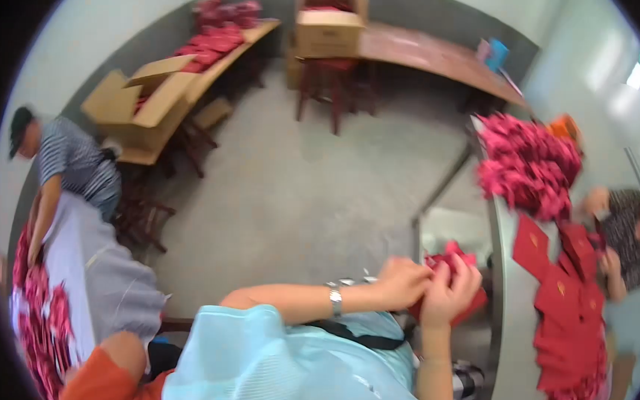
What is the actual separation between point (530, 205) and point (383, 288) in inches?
18.27

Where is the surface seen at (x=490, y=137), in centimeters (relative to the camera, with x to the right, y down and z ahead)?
(49.4, -19.8, 51.5)

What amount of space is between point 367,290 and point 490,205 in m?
0.41

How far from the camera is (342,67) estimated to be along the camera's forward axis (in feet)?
4.88

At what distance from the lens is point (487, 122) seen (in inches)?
21.10

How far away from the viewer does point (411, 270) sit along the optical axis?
0.33 metres

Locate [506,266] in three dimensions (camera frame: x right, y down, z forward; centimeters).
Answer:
(41.5, 14.3, 36.4)

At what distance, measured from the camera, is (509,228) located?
408 mm

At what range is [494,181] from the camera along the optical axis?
1.501 feet

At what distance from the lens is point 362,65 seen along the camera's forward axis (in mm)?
1486

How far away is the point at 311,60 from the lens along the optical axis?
1.50m

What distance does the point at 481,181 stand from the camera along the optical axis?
1.673 ft

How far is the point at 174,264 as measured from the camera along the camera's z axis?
1238mm

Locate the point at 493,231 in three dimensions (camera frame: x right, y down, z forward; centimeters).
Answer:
(42.3, 7.1, 43.3)
